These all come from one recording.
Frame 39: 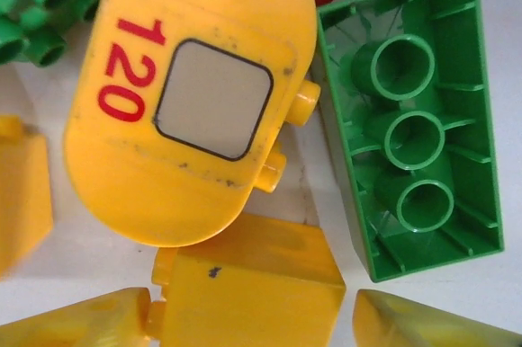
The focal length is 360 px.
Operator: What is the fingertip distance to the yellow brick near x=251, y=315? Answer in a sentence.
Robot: From the end effector fingertips to the yellow brick near x=251, y=315 it is 0.015 meters.
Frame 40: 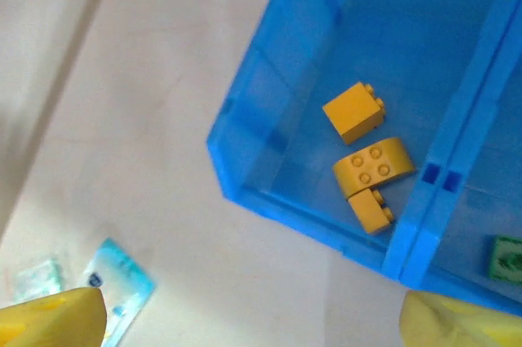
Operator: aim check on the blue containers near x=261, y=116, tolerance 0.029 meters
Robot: Yes.
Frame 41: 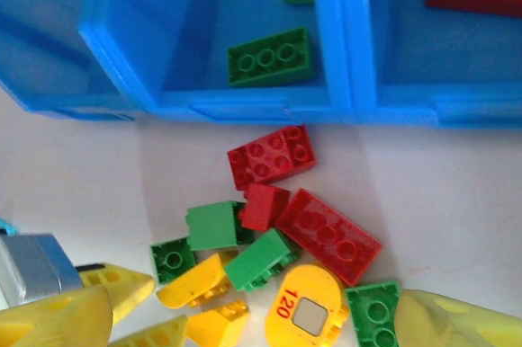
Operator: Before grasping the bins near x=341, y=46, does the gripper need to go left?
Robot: No.
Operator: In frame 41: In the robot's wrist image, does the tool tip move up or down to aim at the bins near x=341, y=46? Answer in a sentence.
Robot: To be aimed dead at the bins near x=341, y=46, I should move in my camera view up.
